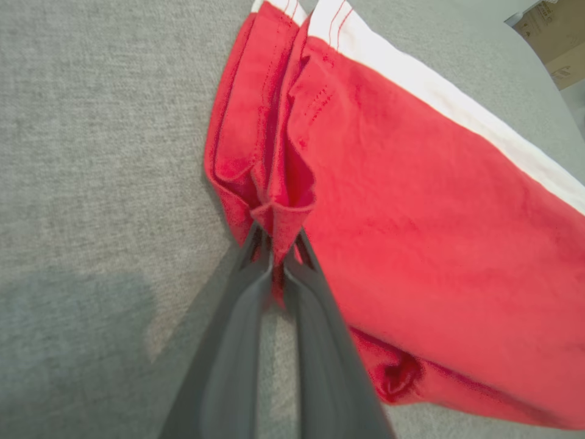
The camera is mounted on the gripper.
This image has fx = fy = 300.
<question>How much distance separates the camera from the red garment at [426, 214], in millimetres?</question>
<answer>139</answer>
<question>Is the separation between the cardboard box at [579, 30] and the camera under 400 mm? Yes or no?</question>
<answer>No.</answer>
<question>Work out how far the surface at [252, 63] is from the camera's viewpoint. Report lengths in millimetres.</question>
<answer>122</answer>
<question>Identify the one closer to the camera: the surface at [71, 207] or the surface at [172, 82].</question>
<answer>surface at [71, 207]</answer>
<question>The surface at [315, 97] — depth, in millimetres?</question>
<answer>126</answer>
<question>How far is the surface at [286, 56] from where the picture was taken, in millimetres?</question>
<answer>134</answer>
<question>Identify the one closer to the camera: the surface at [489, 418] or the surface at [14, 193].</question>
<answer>surface at [14, 193]</answer>
